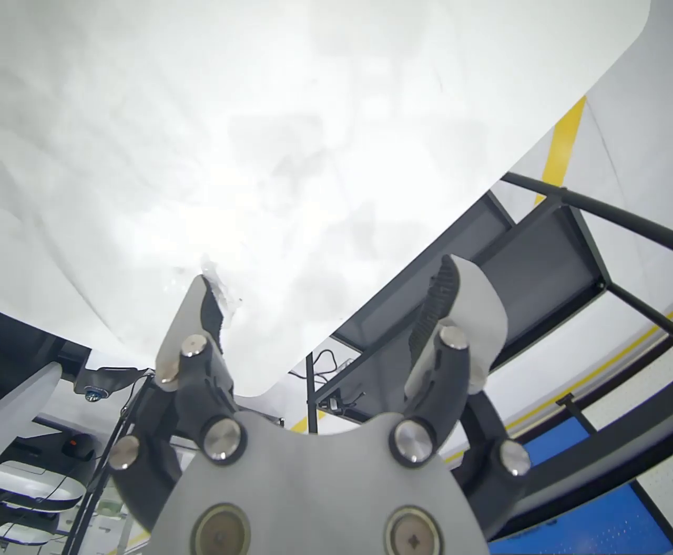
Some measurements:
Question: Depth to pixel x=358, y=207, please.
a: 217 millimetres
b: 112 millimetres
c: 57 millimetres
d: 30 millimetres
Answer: a

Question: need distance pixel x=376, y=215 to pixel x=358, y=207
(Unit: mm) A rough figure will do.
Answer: 18 millimetres.

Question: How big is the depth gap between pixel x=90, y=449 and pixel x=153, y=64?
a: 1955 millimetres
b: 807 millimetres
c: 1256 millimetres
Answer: c

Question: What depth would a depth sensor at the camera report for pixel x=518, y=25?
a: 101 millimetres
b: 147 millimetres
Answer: b

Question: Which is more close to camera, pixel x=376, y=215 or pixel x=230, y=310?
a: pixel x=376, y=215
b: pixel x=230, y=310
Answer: a

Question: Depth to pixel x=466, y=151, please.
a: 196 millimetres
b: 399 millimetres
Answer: a

